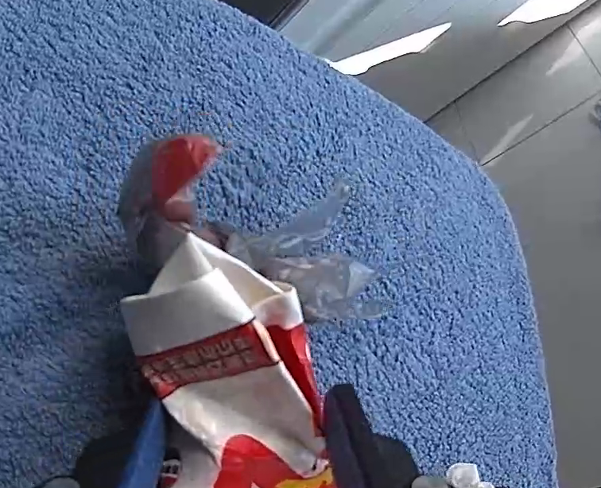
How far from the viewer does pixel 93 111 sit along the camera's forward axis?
15.7cm

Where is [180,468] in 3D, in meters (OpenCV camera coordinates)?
(-0.029, 0.055, 0.108)

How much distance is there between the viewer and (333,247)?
0.668ft

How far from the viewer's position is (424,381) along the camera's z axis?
21.6 cm

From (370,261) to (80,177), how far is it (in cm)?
13.1

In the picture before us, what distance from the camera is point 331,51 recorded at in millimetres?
832

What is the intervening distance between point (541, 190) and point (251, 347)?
801 mm

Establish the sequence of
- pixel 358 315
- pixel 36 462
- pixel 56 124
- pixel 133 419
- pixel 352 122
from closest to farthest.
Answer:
1. pixel 36 462
2. pixel 133 419
3. pixel 56 124
4. pixel 358 315
5. pixel 352 122

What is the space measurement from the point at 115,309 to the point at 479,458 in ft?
0.638

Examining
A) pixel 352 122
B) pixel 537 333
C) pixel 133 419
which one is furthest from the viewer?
pixel 537 333

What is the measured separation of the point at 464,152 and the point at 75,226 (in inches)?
35.42

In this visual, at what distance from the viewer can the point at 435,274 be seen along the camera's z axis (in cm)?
25.6

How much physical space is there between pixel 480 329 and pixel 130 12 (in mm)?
247

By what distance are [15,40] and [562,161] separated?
820 millimetres

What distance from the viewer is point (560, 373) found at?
2.185 feet

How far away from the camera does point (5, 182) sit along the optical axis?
125mm

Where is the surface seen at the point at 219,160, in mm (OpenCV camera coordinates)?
(-30, -32, 182)

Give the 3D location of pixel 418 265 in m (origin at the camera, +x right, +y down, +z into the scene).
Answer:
(0.061, 0.011, 0.248)

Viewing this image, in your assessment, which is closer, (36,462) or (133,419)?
(36,462)

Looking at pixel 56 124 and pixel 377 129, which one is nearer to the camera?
pixel 56 124

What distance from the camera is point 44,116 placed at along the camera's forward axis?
0.143 meters

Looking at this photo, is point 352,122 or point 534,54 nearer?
point 352,122

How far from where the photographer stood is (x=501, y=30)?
793mm
